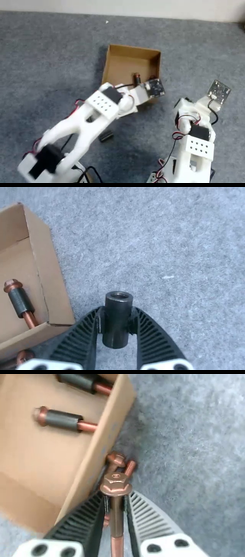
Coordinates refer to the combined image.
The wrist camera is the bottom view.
The actual distance between the copper bolt @ x=115, y=485 and the cardboard box @ x=109, y=439 is close to 1.9 inches.
Point x=61, y=397 and point x=164, y=479 are 5.3 inches apart.
Measured in 3D, the distance from point x=220, y=418 to point x=130, y=432 is 3.2 inches.
Measured from the camera, the copper bolt @ x=115, y=485 is 4.7 inches away.
Between point x=220, y=418 and point x=117, y=388, the one closer to the camera is point x=117, y=388.
Between point x=107, y=542 and the cardboard box @ x=109, y=439, the one that lies farther from the camera is point x=107, y=542.
Of point x=61, y=397 and point x=76, y=520, the lower depth value goes to point x=76, y=520.
From the lens, point x=130, y=432 is about 6.8 inches away.
